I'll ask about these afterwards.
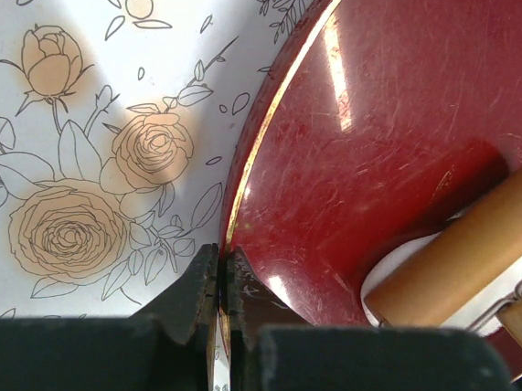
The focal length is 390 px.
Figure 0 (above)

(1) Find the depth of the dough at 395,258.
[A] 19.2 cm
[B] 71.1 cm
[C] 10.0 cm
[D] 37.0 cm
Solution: [A]
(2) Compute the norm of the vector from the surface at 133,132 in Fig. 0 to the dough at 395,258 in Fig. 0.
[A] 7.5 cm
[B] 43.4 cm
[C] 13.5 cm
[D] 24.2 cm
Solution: [C]
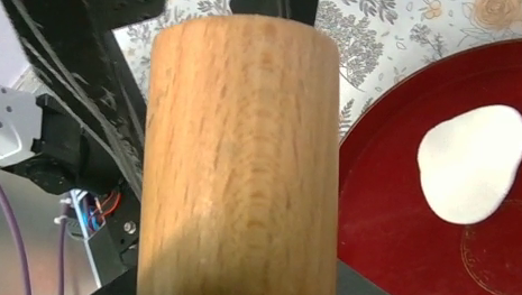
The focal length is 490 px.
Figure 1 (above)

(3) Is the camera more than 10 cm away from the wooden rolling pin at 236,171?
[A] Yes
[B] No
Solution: [B]
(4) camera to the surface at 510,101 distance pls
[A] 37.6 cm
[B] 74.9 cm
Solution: [A]
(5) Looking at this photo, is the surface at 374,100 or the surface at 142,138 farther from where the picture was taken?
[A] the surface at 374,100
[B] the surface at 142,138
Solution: [A]
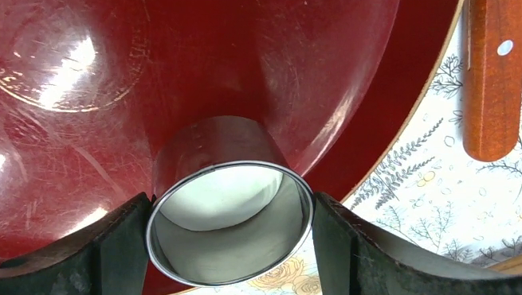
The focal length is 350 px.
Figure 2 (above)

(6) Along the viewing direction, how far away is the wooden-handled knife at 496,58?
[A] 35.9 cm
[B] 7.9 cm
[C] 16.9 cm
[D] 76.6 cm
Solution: [C]
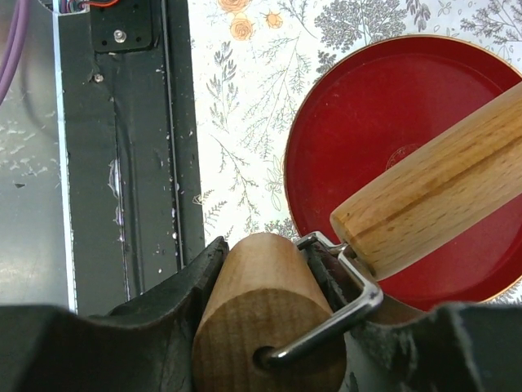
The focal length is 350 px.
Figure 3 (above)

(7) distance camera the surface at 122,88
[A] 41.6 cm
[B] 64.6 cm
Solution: [A]
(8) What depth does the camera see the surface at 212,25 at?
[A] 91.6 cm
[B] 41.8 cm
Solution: [B]
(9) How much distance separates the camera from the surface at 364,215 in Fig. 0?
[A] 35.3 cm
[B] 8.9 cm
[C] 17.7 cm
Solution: [C]
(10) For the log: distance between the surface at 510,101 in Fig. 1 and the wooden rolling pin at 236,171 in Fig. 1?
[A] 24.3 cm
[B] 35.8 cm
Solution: [B]
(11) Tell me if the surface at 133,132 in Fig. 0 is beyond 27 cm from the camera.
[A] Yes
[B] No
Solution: [B]
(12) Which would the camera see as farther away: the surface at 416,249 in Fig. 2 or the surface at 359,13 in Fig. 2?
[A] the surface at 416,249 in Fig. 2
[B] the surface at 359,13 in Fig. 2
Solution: [B]
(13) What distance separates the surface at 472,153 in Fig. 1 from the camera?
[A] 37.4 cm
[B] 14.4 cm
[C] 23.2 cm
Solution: [A]
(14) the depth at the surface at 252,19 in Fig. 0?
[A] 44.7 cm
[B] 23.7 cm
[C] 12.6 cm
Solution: [C]
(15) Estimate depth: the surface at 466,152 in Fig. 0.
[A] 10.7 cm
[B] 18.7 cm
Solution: [B]
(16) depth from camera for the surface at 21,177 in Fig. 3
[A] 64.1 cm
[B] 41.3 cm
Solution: [B]
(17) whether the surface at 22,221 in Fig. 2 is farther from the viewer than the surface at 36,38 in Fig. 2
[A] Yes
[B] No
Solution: [A]
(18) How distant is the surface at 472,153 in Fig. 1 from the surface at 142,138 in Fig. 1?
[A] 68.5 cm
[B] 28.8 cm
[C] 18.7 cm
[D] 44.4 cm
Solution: [B]
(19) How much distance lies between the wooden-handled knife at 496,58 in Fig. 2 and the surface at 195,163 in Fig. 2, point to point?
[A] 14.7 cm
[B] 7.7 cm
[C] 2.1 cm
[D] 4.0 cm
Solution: [A]
